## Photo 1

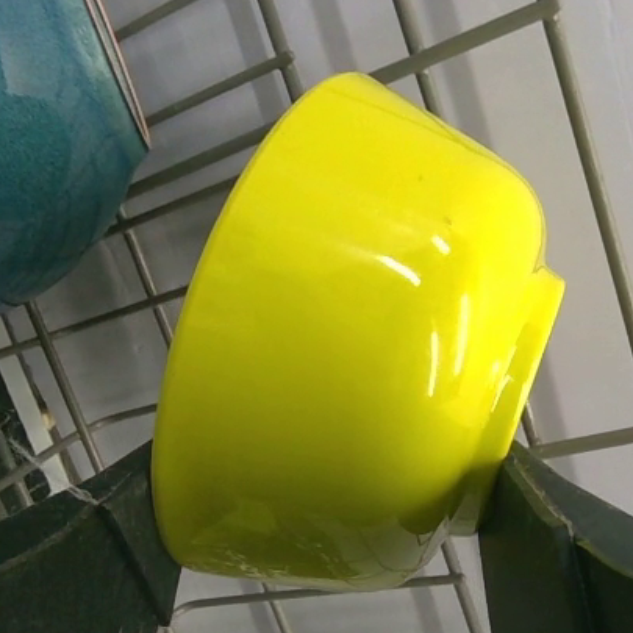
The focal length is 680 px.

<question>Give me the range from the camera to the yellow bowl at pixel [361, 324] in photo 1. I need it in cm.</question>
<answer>10.3cm.</answer>
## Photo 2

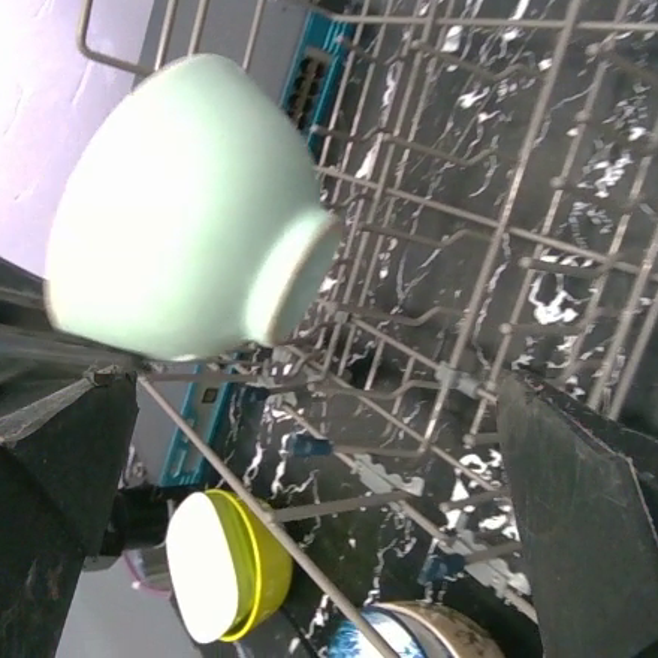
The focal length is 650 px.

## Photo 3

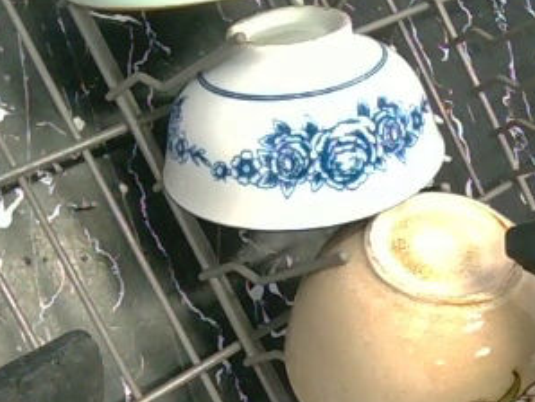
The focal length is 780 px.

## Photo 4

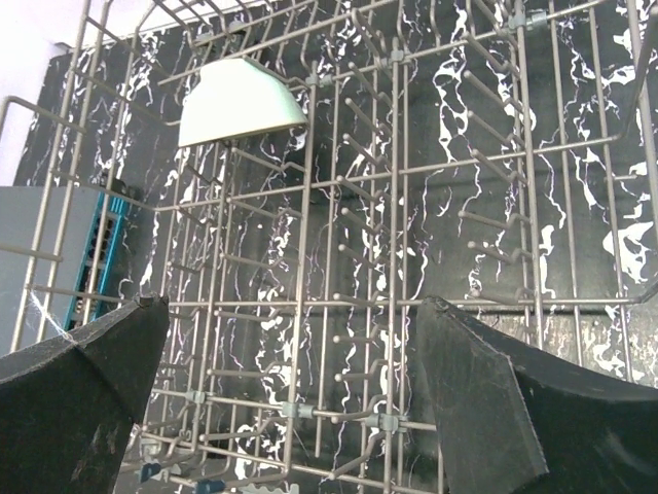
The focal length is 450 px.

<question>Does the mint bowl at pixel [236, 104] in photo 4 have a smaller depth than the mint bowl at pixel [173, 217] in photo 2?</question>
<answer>No.</answer>
